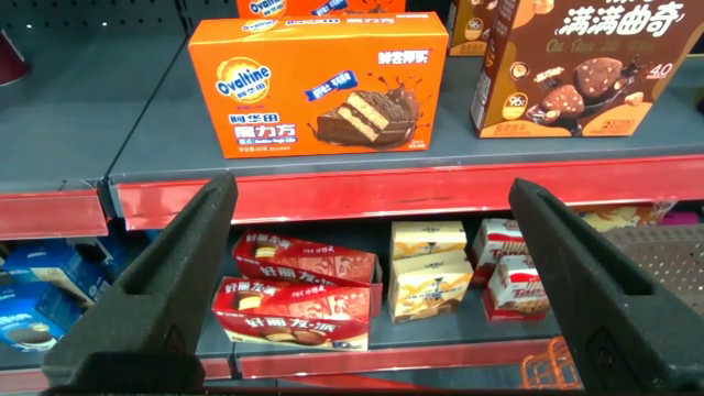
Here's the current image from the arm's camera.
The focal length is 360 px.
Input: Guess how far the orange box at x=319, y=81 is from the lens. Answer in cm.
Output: 25cm
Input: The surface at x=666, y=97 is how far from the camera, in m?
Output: 0.36m
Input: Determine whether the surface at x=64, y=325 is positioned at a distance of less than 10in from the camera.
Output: No
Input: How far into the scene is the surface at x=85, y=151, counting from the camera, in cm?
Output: 32cm
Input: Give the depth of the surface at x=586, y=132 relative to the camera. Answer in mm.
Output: 313mm
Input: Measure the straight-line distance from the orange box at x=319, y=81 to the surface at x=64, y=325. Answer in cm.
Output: 64cm
